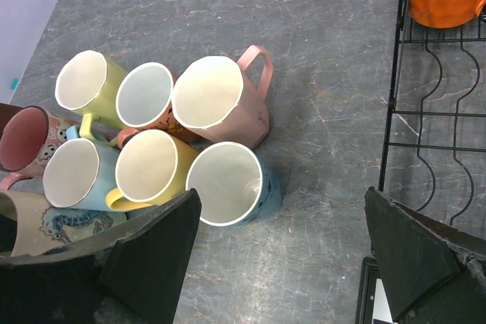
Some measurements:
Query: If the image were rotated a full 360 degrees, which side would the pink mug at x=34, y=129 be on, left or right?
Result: left
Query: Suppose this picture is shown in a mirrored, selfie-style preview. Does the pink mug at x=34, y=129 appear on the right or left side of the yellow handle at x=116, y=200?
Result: right
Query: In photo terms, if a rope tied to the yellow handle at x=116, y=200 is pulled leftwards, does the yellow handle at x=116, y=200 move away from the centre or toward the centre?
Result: away from the centre
